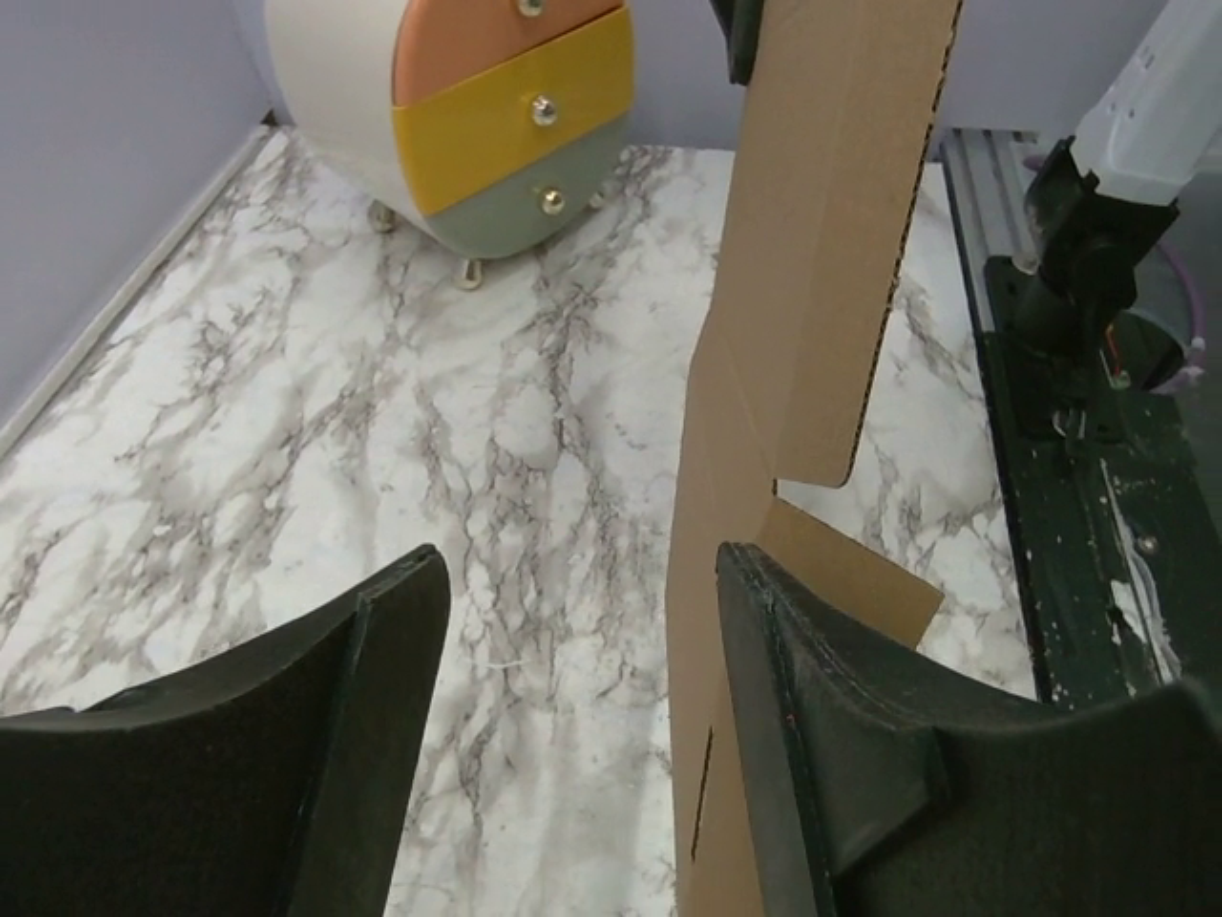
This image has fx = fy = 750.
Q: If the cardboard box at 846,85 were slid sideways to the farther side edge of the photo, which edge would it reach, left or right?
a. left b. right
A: a
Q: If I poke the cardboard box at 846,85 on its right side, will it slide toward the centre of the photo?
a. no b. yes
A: b
